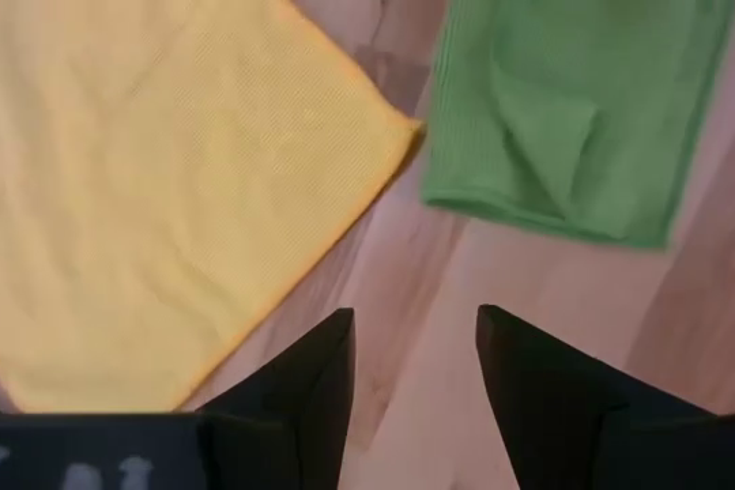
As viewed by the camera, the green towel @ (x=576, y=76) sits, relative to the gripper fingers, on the right.
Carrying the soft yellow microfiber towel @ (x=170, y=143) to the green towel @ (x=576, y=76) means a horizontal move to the right in the frame.
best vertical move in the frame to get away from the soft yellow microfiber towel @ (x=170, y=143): down
